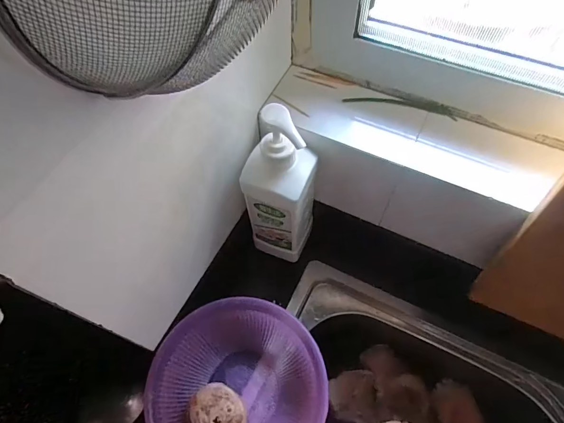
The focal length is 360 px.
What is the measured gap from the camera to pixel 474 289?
43.7 cm

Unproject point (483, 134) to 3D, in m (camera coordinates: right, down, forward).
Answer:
(0.232, -0.089, 0.416)

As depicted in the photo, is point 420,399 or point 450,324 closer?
point 450,324

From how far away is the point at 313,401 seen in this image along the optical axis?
0.429 metres

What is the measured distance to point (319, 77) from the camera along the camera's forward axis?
0.466m

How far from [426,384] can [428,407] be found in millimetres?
33

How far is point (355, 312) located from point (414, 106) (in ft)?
1.018

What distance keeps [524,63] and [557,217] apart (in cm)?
16.0

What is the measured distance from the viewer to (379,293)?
553 mm

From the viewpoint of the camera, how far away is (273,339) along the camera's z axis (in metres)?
0.510

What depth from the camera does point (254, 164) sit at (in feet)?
1.353

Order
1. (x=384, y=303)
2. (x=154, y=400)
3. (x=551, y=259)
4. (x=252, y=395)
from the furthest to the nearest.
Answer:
(x=384, y=303) > (x=252, y=395) > (x=154, y=400) > (x=551, y=259)

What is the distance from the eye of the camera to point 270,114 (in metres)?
0.352

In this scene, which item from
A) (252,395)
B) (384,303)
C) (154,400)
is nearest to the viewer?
(154,400)

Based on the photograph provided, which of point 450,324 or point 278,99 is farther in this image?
point 450,324

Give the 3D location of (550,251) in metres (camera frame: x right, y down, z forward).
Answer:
(0.268, 0.040, 0.361)

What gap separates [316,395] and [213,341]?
15.3cm

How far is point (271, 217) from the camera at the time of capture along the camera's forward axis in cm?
46.1

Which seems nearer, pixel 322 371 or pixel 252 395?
pixel 322 371

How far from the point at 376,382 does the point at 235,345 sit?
0.883 feet

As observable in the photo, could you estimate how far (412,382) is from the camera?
59.3cm

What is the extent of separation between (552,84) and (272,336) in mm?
440

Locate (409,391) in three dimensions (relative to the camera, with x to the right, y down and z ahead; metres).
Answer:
(0.209, 0.296, 0.591)
